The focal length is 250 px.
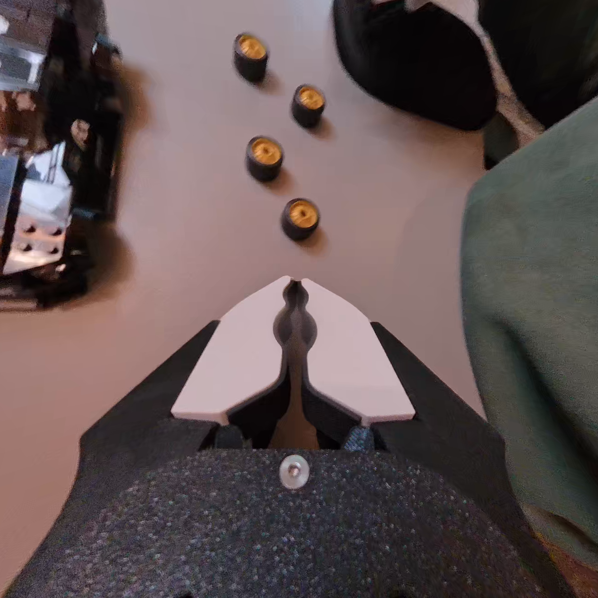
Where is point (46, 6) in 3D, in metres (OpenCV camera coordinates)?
(-0.118, -0.138, 0.118)

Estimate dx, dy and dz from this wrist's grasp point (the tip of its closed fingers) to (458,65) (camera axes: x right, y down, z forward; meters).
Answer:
(0.153, -0.213, 0.095)

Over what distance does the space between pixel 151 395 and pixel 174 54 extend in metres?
0.21

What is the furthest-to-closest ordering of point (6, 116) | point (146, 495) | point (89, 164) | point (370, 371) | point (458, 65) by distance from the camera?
point (458, 65), point (89, 164), point (6, 116), point (370, 371), point (146, 495)

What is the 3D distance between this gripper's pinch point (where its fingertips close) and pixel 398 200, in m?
0.13

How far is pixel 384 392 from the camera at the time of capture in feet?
0.23

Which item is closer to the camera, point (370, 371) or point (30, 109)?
point (370, 371)

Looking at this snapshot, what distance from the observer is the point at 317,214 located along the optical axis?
160mm

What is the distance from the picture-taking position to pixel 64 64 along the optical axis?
0.12 m

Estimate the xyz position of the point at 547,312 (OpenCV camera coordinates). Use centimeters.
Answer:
(16.4, 0.9, 16.5)

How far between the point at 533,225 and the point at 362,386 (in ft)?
0.70

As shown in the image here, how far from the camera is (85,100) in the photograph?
0.396 ft

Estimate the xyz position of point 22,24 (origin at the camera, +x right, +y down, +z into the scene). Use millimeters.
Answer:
(-111, -110, 101)

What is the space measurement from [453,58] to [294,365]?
32.1cm

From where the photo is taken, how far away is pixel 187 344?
83 mm

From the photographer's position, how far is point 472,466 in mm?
54

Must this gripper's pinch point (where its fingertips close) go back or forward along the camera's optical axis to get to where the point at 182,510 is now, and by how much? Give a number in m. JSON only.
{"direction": "back", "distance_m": 0.100}

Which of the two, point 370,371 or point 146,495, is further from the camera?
point 370,371

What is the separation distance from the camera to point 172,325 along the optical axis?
0.13m

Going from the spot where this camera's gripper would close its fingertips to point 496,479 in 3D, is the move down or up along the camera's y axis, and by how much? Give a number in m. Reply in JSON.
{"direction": "down", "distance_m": 0.047}

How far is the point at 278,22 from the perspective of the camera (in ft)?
0.66

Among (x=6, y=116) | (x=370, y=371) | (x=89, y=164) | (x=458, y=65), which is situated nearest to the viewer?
(x=370, y=371)

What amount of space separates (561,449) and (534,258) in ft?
0.42

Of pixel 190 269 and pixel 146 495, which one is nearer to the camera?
pixel 146 495

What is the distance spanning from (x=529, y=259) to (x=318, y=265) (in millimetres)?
155

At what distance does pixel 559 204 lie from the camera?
0.18 meters

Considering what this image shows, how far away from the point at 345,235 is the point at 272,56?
5.94 inches
